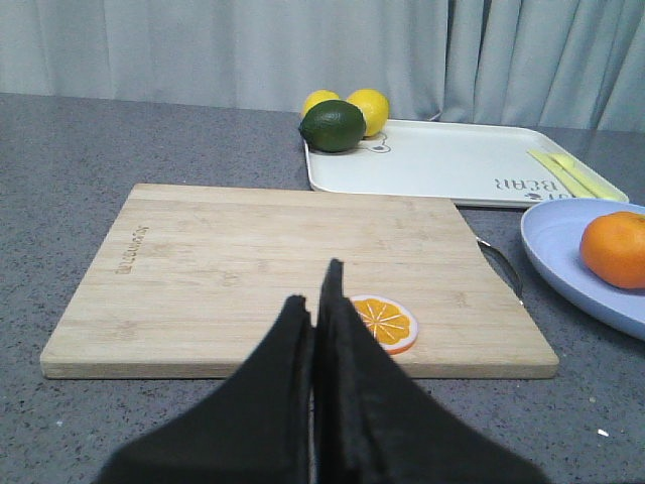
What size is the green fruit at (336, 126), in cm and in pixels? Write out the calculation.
Real span ≈ 8.5 cm
Opposite edges: (299, 126), (365, 126)
Span in the image = 365 − 299 = 66 px
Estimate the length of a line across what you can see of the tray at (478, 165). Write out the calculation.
Real span ≈ 32.6 cm
Opposite edges: (306, 154), (546, 170)
Span in the image = √((546 − 306)² + (170 − 154)²) = 241 px
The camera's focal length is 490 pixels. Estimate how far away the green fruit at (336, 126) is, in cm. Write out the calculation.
Depth = focal length × real span ÷ span in the image = 490 × 8.5 ÷ 66 = 63.1 cm
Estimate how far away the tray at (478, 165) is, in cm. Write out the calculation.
Depth = focal length × real span ÷ span in the image = 490 × 32.6 ÷ 241 = 66.3 cm
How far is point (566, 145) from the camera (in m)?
0.788
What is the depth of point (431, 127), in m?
0.777
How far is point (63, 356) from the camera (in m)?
0.298
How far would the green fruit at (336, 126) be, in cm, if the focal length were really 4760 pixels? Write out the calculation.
Depth = focal length × real span ÷ span in the image = 4760 × 8.5 ÷ 66 = 613.0 cm
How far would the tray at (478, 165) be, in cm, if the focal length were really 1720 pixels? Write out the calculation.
Depth = focal length × real span ÷ span in the image = 1720 × 32.6 ÷ 241 = 232.7 cm
